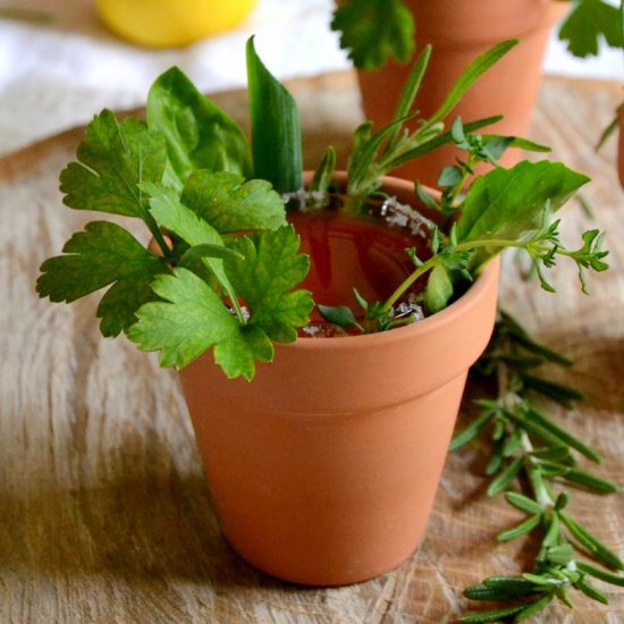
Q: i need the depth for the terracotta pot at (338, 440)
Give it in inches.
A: 16.2 inches
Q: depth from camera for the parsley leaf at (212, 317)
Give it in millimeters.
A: 384 millimeters
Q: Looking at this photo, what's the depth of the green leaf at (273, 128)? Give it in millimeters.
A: 445 millimeters
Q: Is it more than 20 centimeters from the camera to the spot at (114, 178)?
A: Yes
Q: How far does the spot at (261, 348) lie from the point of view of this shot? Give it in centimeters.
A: 38.2 centimeters
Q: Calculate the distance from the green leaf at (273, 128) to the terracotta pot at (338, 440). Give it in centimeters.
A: 8.4 centimeters
